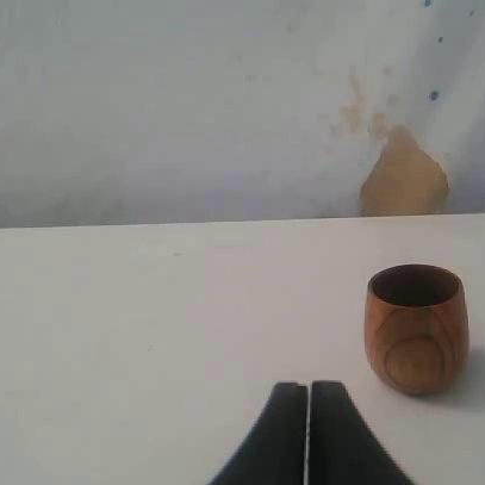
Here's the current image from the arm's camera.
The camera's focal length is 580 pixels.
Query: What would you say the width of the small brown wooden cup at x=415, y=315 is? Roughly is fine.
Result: 7 cm
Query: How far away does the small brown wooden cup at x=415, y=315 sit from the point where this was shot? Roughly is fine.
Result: 39 cm
